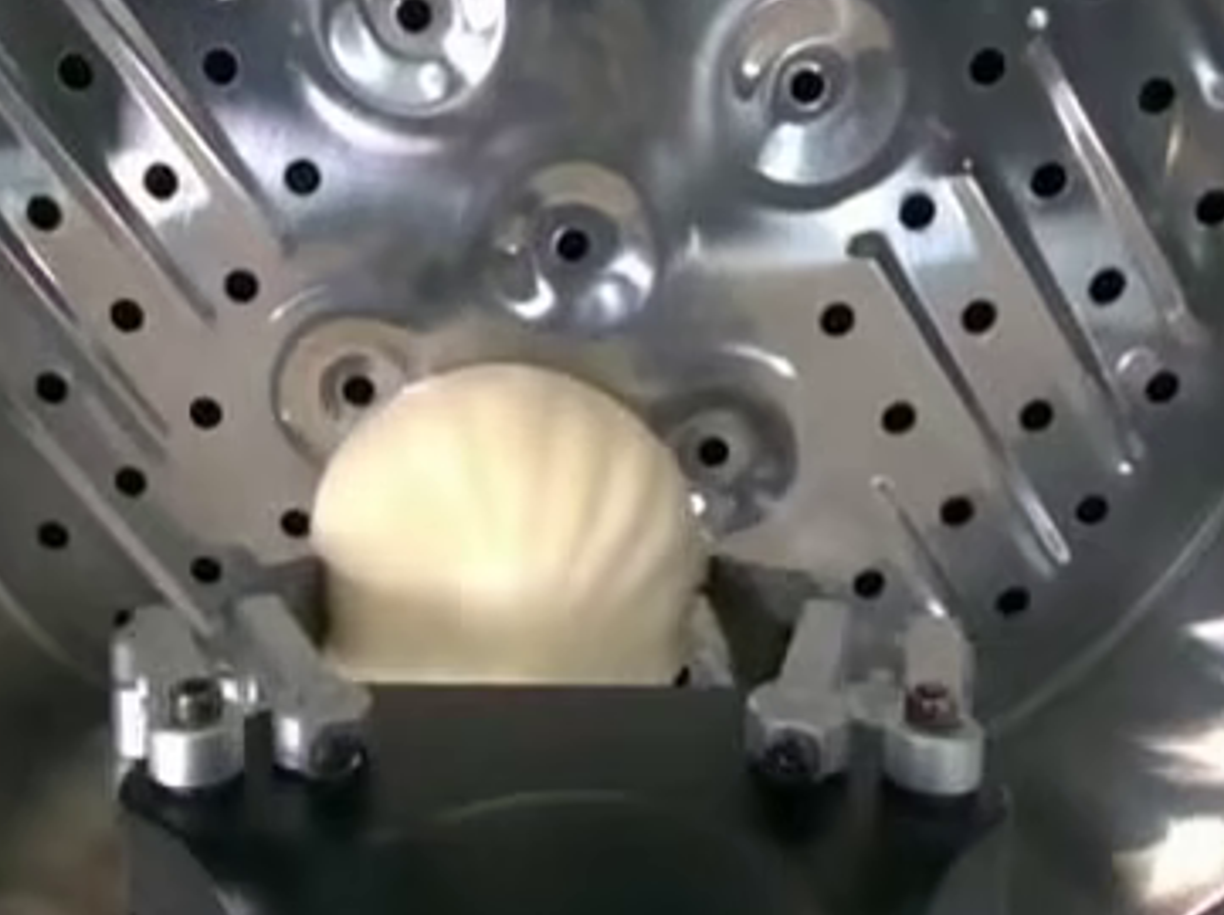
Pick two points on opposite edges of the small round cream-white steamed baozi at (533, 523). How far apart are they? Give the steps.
Actual size ~ 7.7 cm
Edge pixels: (323, 523), (696, 523)
Apparent size = 696 - 323 = 373 px
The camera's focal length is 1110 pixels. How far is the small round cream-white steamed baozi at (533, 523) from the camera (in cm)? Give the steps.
Depth = focal length * actual size / apparent size = 1110 * 7.7 / 373 = 22.9 cm
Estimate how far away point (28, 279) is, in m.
0.22
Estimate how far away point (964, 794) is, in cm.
14.5
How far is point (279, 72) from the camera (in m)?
0.20
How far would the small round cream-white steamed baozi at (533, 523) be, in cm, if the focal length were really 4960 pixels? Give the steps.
Depth = focal length * actual size / apparent size = 4960 * 7.7 / 373 = 102.4 cm
